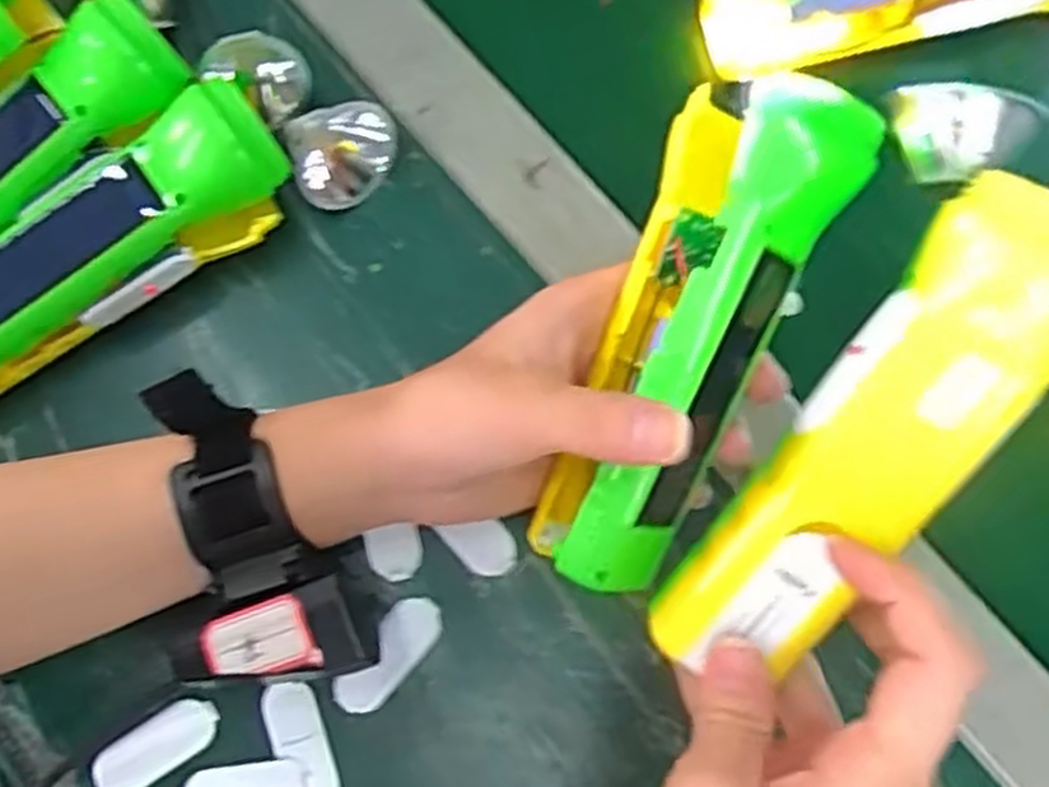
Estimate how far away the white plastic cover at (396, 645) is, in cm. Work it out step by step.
Edge pixels: (433, 601), (345, 711)
True span: about 5.4 cm
Span in the image = sqrt((433 - 345)^2 + (711 - 601)^2) = 141 px
Focal length: about 970 px
Distance from the camera = focal length * true span / span in the image = 970 * 5.4 / 141 = 37.1 cm
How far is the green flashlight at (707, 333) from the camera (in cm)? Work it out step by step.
Edge pixels: (824, 80), (559, 573)
True span: about 17.8 cm
Span in the image = sqrt((824 - 559)^2 + (573 - 80)^2) = 560 px
Distance from the camera = focal length * true span / span in the image = 970 * 17.8 / 560 = 30.8 cm
